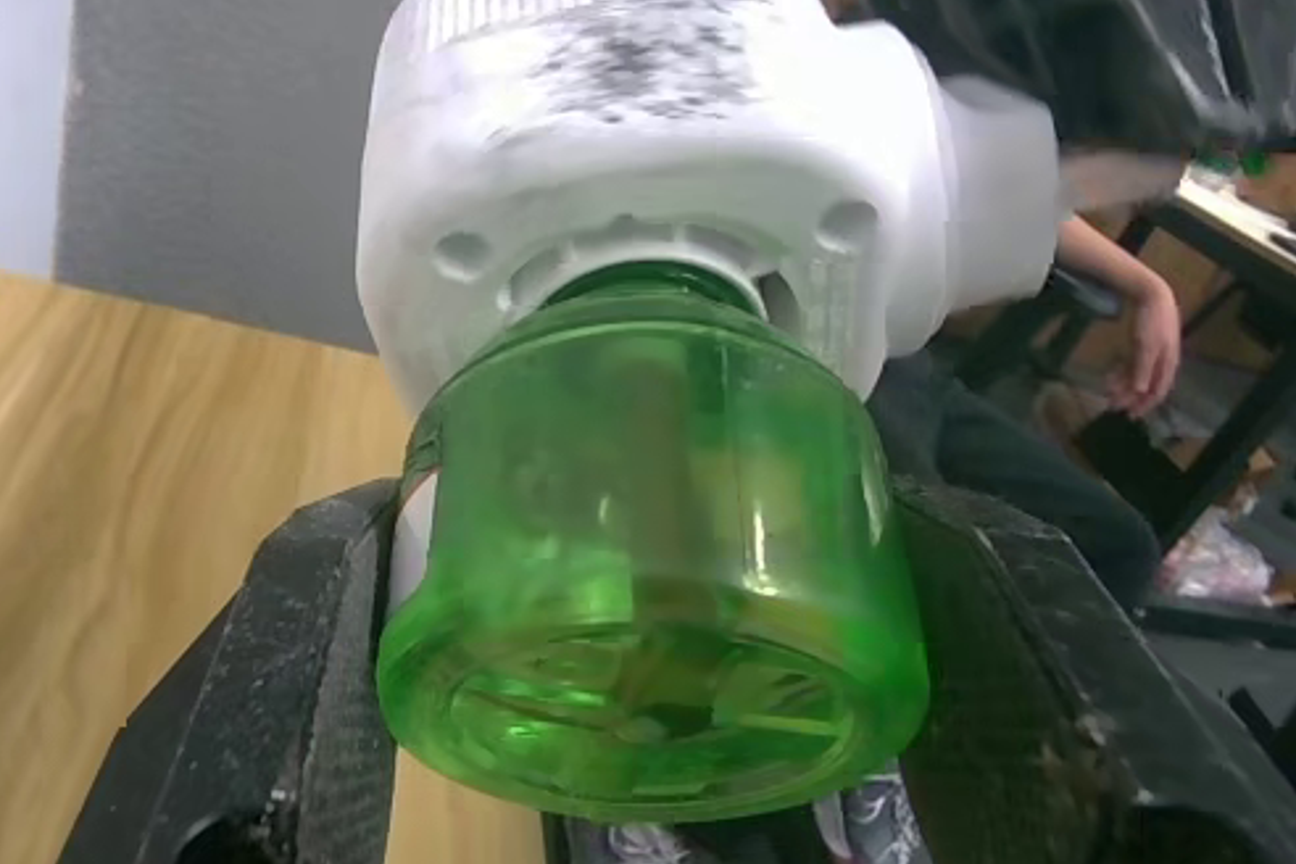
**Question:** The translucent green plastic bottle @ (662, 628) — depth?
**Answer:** 6.7 centimetres

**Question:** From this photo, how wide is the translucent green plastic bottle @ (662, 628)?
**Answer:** 3.6 centimetres

